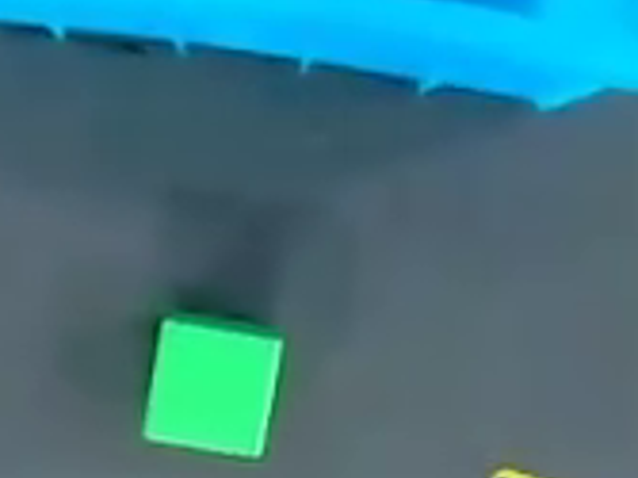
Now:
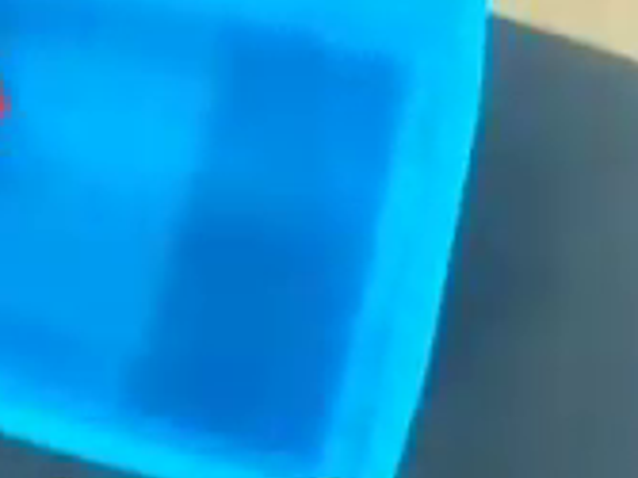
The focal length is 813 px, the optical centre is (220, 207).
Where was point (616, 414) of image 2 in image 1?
out of view
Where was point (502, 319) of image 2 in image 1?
out of view
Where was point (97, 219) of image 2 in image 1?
out of view
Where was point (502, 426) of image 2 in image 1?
out of view
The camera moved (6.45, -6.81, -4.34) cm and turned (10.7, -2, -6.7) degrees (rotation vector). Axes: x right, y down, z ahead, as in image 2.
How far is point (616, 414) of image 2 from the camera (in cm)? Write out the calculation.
In image 1: out of view, so can't triangulate
Depth by eye ≈ 26.9 cm
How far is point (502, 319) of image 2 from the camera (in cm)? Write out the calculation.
In image 1: out of view, so can't triangulate
Depth by eye ≈ 27.8 cm
